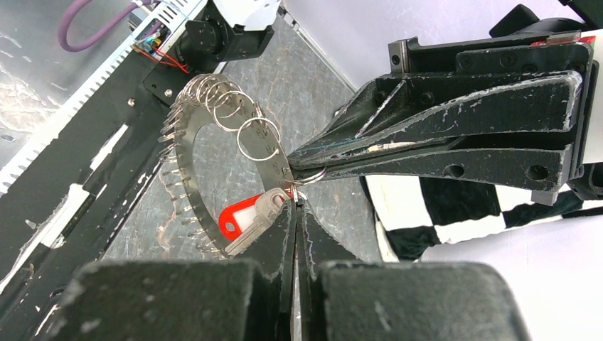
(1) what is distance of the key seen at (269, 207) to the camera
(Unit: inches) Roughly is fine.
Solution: 7
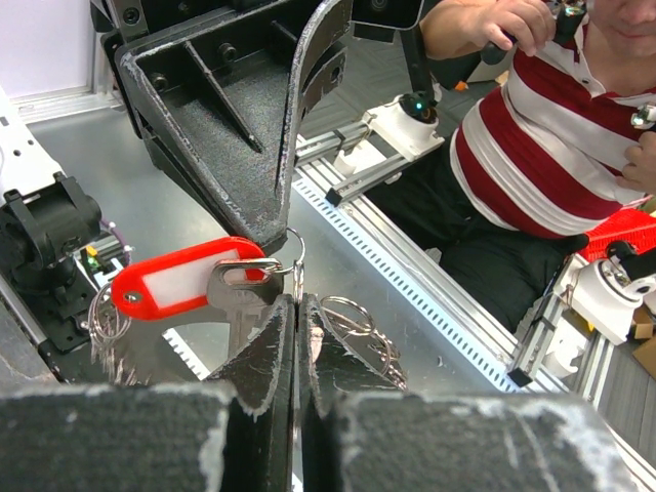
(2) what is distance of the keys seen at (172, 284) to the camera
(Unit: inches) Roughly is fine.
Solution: 6
